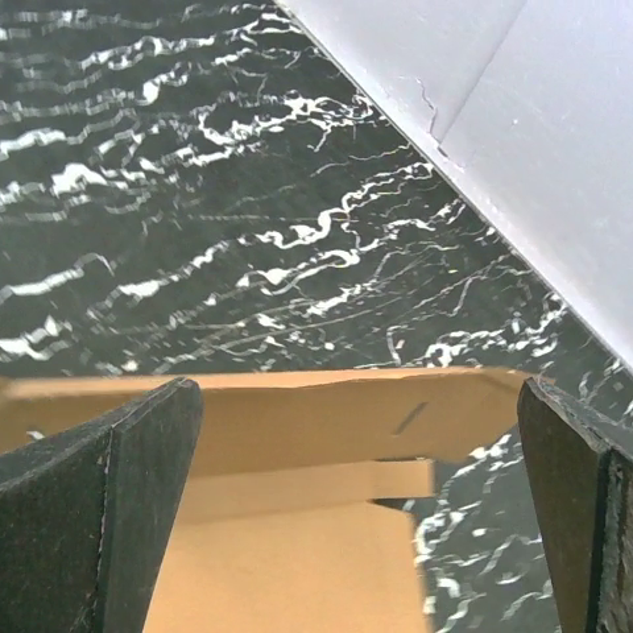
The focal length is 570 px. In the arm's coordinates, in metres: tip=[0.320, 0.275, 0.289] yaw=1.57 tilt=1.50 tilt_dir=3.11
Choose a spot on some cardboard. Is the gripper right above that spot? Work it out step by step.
Cardboard: at (289, 557)
Where the gripper would land: (224, 590)
Offset right in the picture ≈ 0.038 m
Offset up in the picture ≈ 0.022 m
Picture right, in the arm's axes = (cos(yaw), sin(yaw)) = (cos(1.57), sin(1.57)) = (0.001, 1.000)
Picture up, in the arm's axes = (-sin(yaw), cos(yaw)) = (-1.000, 0.001)
Move = offset right * picture right + offset up * picture up = 0.038 * (0.001, 1.000) + 0.022 * (-1.000, 0.001) = (-0.022, 0.038) m
Target = tip + move = (0.320, 0.275) + (-0.022, 0.038) = (0.298, 0.313) m
Distance to move = sqrt((-0.022)^2 + 0.038^2) = 0.044 m
Lined up (within 0.02 m)? 0.044 >= 0.02, so no
